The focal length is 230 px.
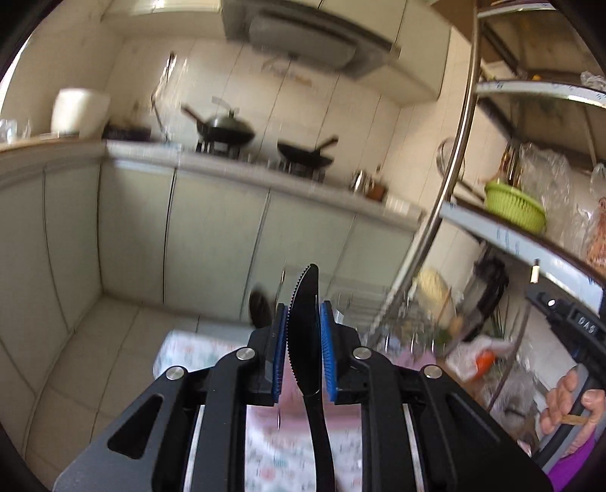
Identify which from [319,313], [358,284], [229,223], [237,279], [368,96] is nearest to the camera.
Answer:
[319,313]

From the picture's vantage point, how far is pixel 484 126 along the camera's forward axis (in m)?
0.720

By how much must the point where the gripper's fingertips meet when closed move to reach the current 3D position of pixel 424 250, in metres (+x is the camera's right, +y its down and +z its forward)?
(0.337, -0.031, 0.457)

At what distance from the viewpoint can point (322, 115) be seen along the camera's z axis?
51.68 inches

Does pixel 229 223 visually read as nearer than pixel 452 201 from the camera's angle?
No

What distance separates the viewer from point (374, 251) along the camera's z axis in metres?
1.113

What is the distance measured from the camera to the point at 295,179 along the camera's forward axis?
899 millimetres

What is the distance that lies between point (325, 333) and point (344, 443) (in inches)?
13.31

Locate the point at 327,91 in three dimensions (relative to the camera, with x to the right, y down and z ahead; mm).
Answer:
(150, -1016, 1249)

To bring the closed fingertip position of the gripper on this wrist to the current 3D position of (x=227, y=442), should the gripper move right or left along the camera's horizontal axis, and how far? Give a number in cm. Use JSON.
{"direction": "left", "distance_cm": 1.9}

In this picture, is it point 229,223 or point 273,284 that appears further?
point 273,284

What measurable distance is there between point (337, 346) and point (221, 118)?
45.52 inches

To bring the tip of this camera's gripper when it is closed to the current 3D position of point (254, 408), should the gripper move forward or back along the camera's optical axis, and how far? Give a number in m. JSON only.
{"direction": "forward", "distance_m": 0.148}

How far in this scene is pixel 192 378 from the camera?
69 mm

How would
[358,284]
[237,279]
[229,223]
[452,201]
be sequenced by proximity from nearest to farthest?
[452,201]
[229,223]
[237,279]
[358,284]

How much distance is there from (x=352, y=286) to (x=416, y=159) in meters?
0.840

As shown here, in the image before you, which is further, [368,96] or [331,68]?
[368,96]

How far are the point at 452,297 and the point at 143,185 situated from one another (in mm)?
1179

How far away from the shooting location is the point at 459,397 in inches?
2.00

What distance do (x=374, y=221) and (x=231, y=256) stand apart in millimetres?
663

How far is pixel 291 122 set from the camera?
1294mm

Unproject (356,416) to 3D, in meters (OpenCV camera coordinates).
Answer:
(0.088, 0.278, 0.309)

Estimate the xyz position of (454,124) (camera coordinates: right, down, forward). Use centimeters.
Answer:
(79.5, -66.0, 91.0)

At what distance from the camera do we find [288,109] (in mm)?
1257

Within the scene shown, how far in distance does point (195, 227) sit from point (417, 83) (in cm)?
138.0

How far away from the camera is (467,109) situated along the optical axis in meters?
0.448

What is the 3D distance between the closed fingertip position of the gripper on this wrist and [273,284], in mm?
953
